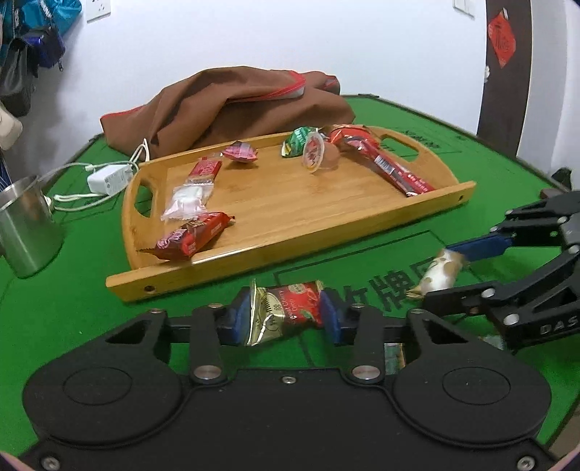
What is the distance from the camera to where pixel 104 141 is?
0.62m

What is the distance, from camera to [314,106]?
41.5 centimetres

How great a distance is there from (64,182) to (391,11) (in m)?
1.18

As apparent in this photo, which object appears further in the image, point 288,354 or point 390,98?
point 390,98

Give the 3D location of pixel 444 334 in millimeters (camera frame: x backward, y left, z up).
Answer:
(-77, -54, -37)

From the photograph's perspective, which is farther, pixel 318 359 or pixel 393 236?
pixel 393 236

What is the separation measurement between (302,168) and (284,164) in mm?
27

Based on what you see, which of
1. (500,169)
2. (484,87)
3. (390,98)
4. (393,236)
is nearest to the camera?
(393,236)

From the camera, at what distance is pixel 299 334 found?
15.9 centimetres

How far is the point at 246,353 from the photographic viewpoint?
0.492 feet

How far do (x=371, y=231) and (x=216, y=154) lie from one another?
0.813 ft

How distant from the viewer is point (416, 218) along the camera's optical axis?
0.813 ft

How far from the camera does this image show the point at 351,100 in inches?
31.85

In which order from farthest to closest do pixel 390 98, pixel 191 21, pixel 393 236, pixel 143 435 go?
pixel 390 98
pixel 191 21
pixel 393 236
pixel 143 435

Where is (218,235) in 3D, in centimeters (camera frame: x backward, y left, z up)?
(-23.2, 6.1, -0.6)

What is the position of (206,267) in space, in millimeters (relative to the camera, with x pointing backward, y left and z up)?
(-185, 58, -28)

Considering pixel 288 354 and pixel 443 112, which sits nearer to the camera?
pixel 288 354

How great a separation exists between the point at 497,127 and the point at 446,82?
869 mm

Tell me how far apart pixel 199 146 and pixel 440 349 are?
399 millimetres

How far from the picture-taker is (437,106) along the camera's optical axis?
103.3 centimetres

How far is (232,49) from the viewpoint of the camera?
702mm

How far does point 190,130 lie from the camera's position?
360mm

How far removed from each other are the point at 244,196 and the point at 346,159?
159 mm
